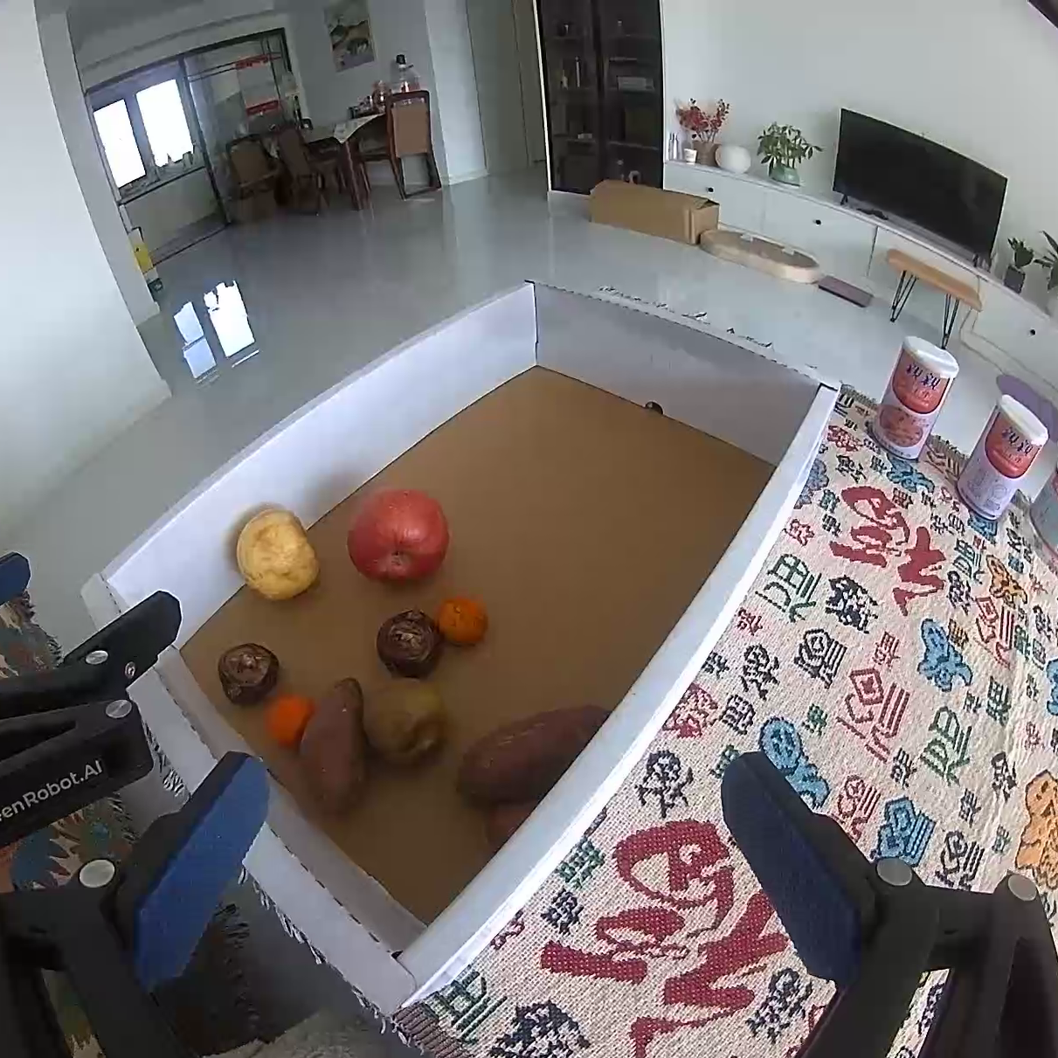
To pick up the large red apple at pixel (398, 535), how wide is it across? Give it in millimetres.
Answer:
approximately 68 millimetres
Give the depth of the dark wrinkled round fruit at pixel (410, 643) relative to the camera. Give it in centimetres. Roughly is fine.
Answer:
approximately 32 centimetres
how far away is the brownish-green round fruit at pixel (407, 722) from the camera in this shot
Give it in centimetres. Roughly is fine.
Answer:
approximately 28 centimetres
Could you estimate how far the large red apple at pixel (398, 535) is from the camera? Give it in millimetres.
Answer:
approximately 330 millimetres
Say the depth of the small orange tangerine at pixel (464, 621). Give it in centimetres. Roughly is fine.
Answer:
approximately 33 centimetres
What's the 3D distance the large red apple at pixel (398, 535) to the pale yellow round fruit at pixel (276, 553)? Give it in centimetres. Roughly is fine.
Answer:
approximately 8 centimetres
